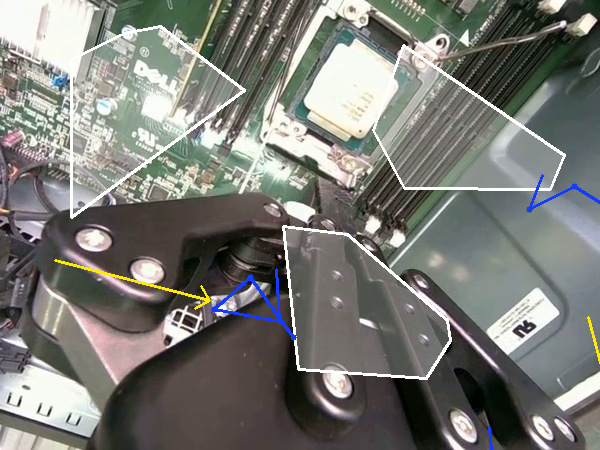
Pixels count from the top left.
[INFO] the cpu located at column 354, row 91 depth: 8 inches
